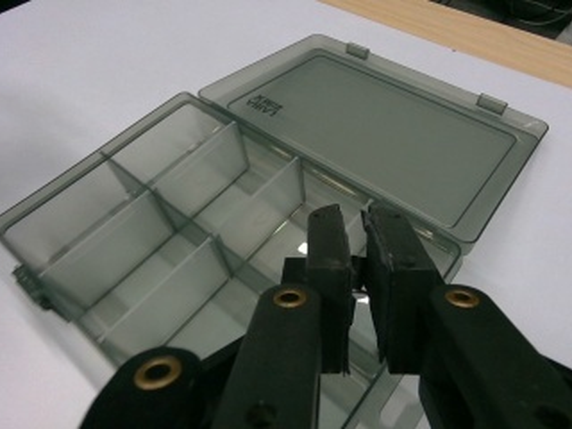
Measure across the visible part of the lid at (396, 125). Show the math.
Real size ≈ 20.0 cm
Edges: (270, 55), (508, 187)
Size in pixels = √((508 - 270)² + (187 - 55)²) = 272 px
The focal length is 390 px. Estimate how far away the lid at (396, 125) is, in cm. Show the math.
Depth = focal length · real size / size in pixels = 390 · 20.0 / 272 = 28.7 cm
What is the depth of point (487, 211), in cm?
22.5
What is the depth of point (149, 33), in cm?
36.7
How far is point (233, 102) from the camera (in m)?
0.274
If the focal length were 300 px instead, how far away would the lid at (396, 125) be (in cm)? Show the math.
Depth = focal length · real size / size in pixels = 300 · 20.0 / 272 = 22.1 cm
